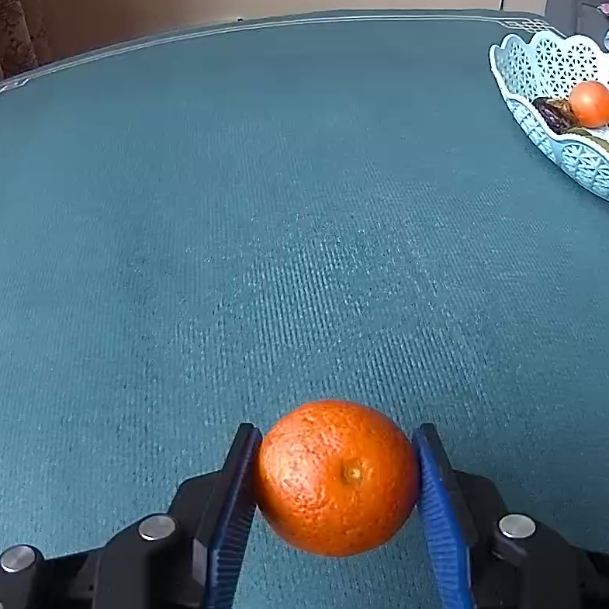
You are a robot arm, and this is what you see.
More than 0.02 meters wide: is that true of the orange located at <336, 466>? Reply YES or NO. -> YES
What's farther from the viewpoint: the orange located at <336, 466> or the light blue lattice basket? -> For the orange located at <336, 466> versus the light blue lattice basket, the deeper object is the light blue lattice basket.
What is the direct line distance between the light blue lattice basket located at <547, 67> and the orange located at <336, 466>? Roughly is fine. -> The direct distance between the light blue lattice basket located at <547, 67> and the orange located at <336, 466> works out to 0.36 meters.
